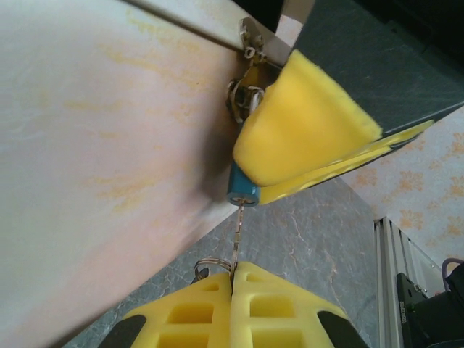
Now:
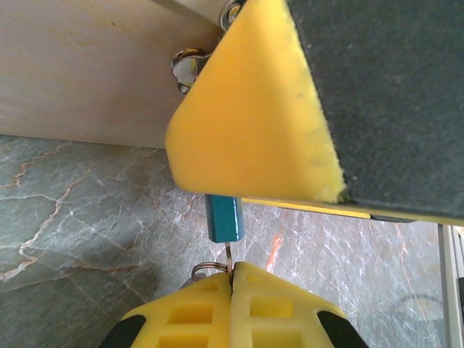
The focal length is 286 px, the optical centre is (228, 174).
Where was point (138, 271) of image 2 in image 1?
out of view
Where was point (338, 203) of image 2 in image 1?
moved
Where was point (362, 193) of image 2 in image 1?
moved
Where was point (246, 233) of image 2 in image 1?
hidden
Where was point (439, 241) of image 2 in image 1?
[376, 246]
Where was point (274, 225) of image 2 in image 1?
hidden
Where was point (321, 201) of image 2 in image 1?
moved
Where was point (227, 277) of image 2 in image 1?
on the gripper
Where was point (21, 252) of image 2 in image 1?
out of view
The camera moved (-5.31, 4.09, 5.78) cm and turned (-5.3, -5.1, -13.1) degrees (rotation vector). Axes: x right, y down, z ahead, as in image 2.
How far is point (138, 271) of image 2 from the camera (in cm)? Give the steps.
Match in image 1: out of view, so can't triangulate
Depth by eye ≈ 10.4 cm
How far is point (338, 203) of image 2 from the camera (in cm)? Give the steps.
Match in image 1: it moved, so can't triangulate
Depth by eye ≈ 3.7 cm
